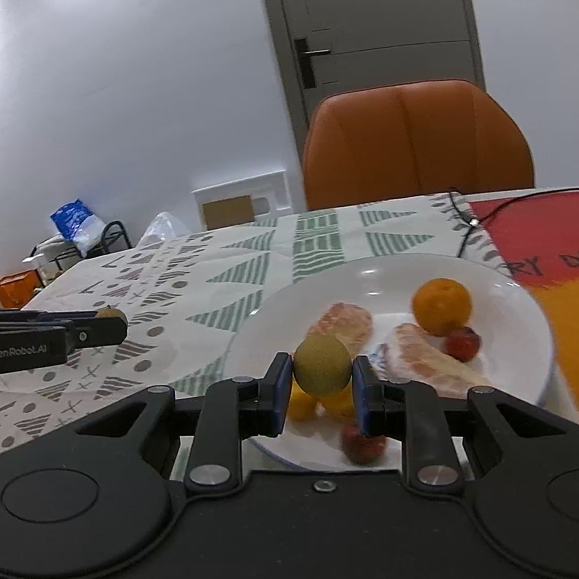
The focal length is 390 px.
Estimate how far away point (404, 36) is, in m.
1.432
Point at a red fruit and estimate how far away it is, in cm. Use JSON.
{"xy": [361, 449], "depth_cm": 18.1}
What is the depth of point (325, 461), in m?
0.174
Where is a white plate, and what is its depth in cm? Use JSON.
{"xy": [514, 357], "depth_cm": 21.2}
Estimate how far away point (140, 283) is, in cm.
47.0
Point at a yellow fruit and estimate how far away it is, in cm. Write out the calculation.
Position in the image: (442, 303)
Edges: (415, 319), (467, 291)
Size in the image = √((467 - 415)² + (319 - 291)²) = 59 px
Real size ≈ 4.2 cm
Depth = focal length · real size / size in the image = 390 · 4.2 / 59 = 27.8 cm
